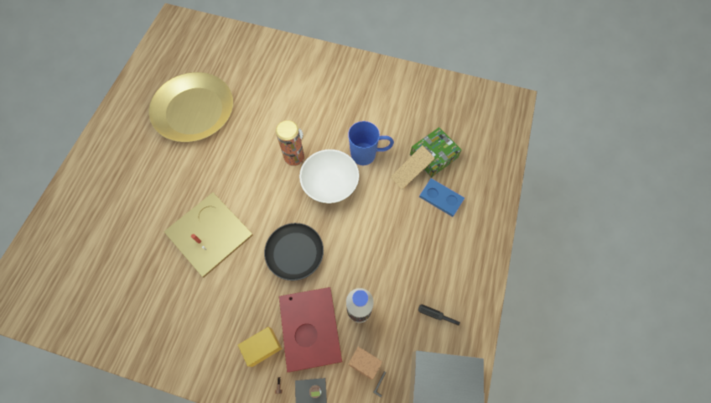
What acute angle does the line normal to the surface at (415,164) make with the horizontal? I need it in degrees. 61 degrees
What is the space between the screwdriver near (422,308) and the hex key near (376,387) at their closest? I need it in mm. 144 mm
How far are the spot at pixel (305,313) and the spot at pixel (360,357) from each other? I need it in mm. 179 mm
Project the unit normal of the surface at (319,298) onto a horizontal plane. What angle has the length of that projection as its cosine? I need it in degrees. 90 degrees
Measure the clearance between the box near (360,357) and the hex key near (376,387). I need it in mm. 16 mm
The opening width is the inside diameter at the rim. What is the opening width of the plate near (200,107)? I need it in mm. 218 mm
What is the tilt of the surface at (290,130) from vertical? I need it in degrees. 89 degrees
